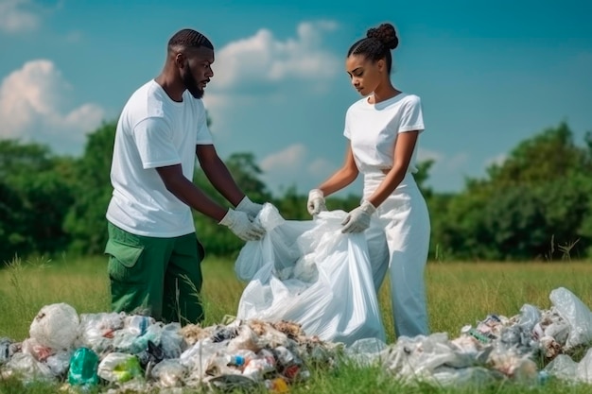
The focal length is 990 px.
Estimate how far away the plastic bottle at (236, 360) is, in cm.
494.5
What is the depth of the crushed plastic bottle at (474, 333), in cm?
604.5
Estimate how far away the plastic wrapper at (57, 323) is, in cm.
566.4
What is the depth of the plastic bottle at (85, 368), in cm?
534.0
